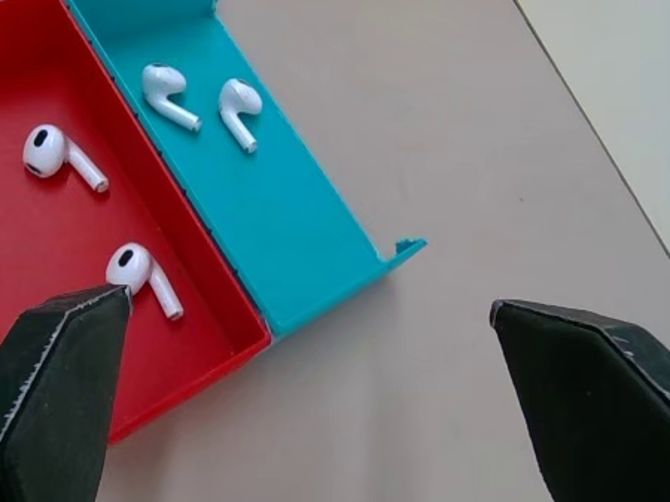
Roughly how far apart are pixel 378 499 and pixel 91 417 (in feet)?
0.495

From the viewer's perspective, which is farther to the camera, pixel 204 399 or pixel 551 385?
pixel 204 399

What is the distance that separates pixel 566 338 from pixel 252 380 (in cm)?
13.9

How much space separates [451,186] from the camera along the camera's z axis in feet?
0.920

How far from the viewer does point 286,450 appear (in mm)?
199

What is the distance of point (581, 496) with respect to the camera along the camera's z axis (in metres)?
0.082

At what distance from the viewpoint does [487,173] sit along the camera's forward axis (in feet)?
0.966

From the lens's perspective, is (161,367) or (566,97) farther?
(566,97)

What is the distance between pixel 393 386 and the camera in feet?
0.739

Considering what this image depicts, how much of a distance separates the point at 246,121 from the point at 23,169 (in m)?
0.090

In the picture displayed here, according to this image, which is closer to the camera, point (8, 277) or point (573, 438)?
point (573, 438)

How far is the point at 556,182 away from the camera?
0.312 metres

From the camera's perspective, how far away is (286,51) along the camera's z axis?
27.5 cm

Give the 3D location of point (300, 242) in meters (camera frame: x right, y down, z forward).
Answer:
(-0.014, -0.003, 0.233)

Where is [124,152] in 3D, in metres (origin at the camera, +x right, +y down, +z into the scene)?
(-0.076, -0.035, 0.208)

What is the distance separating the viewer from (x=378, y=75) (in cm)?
29.2

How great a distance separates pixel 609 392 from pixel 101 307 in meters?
0.069

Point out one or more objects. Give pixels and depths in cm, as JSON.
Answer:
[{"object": "earbuds", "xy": [164, 84], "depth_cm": 22.6}]
